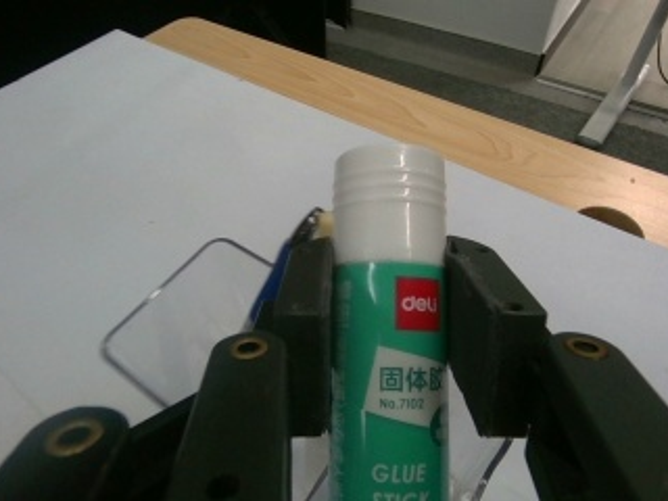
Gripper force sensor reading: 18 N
Find the distance between the spot at x=518, y=101 and the camera. I need it in metres.
1.444 m
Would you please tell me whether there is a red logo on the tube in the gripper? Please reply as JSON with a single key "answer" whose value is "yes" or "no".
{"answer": "yes"}
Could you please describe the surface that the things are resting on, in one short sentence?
It is a table with a light wood edge, mostly covered by a plain white sheet.
What distance separates the spot at x=170, y=318 from the camera (metres)?
0.176 m
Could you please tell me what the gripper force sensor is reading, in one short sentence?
The gripper force sensor reads 18 N.
Estimate the camera's range to the spot at x=199, y=255. I need it in metres.
0.178 m
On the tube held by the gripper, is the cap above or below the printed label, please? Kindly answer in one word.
Above
